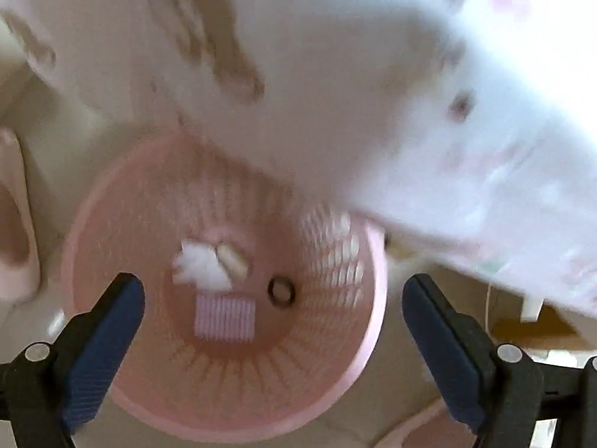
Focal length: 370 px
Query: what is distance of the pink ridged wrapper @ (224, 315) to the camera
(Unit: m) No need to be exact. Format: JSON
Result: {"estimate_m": 0.41}
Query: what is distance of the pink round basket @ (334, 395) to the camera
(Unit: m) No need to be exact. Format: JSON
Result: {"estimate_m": 0.21}
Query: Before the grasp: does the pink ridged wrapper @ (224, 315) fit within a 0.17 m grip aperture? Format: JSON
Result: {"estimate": true}
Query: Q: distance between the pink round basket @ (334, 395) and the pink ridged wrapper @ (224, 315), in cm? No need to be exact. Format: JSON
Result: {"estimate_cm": 22}
